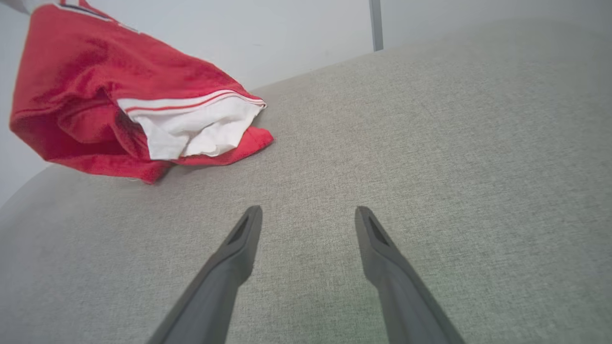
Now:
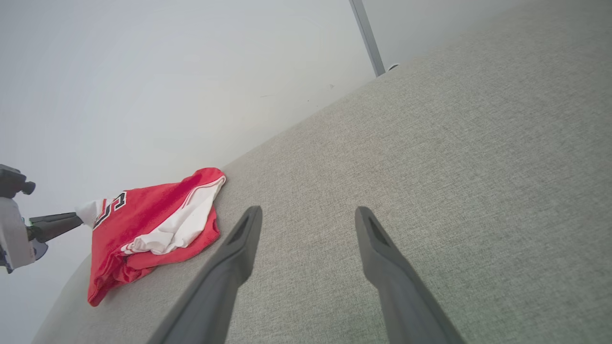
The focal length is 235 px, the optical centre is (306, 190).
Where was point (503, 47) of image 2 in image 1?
[491, 48]
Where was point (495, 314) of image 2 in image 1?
[424, 253]
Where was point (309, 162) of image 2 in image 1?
[293, 113]
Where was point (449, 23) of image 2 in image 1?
[452, 21]
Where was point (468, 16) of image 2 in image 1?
[471, 19]
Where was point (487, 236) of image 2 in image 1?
[433, 195]
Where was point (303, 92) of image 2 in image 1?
[299, 51]
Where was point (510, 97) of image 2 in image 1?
[484, 91]
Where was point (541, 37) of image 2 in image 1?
[525, 47]
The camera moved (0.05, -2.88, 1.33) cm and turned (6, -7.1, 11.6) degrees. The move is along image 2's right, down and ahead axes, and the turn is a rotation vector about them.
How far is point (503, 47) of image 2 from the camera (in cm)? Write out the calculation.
Match in image 1: (491, 48)
Lens distortion: too large to triangulate
Estimated depth ~ 25.2 cm
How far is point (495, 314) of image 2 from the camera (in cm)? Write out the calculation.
Match in image 1: (424, 253)
Lens distortion: too large to triangulate
Estimated depth ~ 12.0 cm
